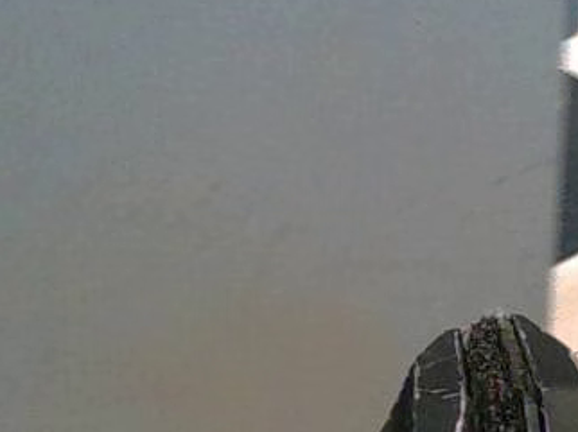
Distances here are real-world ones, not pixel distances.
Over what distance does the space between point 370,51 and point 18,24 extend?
0.14m

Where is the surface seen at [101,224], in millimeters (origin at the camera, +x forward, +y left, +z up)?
(322, 77, -5)

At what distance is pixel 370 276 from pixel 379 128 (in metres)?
0.09

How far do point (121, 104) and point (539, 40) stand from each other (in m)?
0.20

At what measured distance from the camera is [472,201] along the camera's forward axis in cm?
39.4

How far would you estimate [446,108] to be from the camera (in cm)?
35.7

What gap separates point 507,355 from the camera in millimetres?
85

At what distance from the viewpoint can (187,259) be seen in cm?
34.5

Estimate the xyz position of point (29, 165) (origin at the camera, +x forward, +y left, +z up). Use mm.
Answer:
(300, 98, 18)

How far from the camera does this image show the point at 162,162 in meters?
0.32

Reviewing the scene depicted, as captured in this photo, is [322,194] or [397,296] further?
[397,296]

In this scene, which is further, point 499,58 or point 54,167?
point 499,58

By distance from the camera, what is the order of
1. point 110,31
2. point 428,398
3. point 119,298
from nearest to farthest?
point 428,398 → point 110,31 → point 119,298

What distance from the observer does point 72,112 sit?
0.29 meters

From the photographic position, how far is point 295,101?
0.33m

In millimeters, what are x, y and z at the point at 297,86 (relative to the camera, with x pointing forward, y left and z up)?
(321, -5, 55)

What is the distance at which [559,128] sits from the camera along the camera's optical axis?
39.1cm

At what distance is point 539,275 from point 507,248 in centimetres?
4.2

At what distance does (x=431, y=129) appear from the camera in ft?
1.18

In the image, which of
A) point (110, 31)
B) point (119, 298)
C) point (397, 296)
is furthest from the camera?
point (397, 296)

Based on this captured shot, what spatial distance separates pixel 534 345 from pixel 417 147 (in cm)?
28.2

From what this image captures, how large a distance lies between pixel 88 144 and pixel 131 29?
0.05 m
